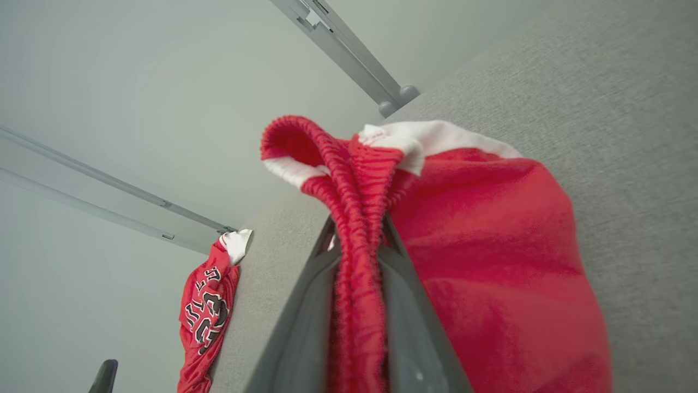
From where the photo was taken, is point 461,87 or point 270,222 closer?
point 461,87

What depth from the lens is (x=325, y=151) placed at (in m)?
0.097

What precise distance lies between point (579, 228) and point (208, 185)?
1135 mm

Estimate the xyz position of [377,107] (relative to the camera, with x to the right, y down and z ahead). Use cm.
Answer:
(7.7, -23.0, 70.0)

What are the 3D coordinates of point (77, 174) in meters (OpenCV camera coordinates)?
(-1.013, -0.079, 0.966)

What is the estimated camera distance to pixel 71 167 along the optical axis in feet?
3.184

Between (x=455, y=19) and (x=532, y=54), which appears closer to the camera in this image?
(x=532, y=54)

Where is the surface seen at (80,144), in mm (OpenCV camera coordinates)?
(-954, -182, 921)

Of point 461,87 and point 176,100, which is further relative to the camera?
point 176,100

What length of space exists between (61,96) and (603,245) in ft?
3.965

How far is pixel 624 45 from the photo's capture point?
179mm

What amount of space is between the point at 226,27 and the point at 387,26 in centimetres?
34.6

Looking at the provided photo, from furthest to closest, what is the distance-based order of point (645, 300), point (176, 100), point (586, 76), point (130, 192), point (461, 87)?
point (130, 192), point (176, 100), point (461, 87), point (586, 76), point (645, 300)

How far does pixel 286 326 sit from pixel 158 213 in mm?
1327

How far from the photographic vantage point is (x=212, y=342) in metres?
0.411

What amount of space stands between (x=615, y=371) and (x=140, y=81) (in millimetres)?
971

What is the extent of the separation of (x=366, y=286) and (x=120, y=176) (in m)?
1.348

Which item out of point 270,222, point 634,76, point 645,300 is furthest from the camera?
point 270,222

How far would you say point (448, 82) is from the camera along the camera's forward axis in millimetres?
327

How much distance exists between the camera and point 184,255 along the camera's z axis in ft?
3.155

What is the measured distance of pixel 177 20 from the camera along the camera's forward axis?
22.36 inches

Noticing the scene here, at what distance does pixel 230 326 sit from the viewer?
416 mm

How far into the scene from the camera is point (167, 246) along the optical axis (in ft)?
3.064
